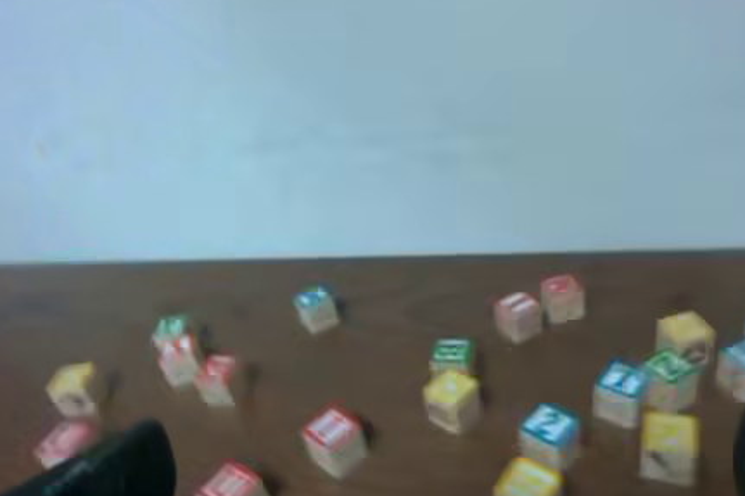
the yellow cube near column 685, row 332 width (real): 4.4 cm
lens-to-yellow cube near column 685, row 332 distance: 42.8 cm
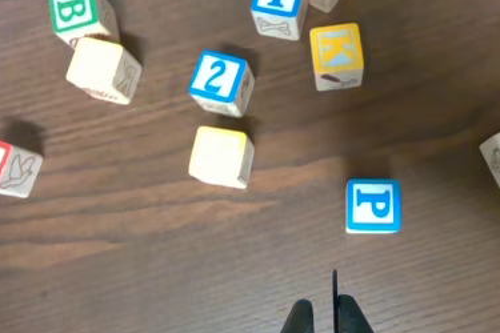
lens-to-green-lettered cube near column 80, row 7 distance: 27.7 cm
